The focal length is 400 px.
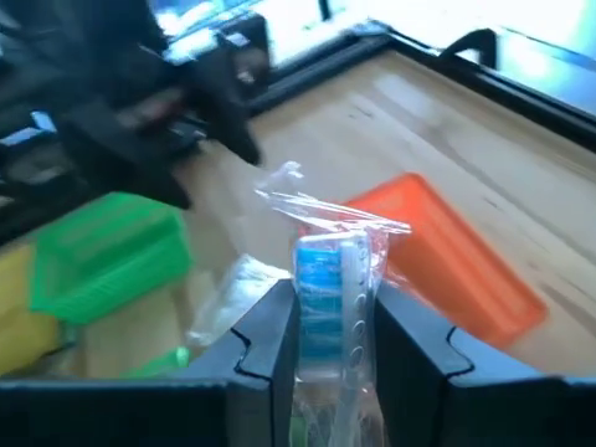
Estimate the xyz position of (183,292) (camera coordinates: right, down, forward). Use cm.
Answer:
(-11.0, 6.6, 38.4)

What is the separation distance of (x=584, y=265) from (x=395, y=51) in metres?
0.404

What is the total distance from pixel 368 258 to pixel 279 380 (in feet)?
0.122

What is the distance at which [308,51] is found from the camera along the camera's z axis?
615 mm

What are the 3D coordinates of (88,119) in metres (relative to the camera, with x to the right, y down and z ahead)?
(-0.108, -0.054, 0.205)

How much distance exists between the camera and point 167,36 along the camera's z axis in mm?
244

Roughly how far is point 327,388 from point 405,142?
0.388m

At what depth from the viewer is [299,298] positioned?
0.092 m

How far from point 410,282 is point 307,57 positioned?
1.391 feet

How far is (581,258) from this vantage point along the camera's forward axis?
29.9 cm

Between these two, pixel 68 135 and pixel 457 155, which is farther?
pixel 457 155

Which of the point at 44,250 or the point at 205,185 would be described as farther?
the point at 205,185

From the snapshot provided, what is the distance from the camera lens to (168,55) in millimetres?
245

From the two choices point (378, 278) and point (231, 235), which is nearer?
point (378, 278)

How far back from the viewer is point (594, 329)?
26.5 centimetres

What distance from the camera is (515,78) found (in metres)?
0.440

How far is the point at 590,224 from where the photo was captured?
317 millimetres
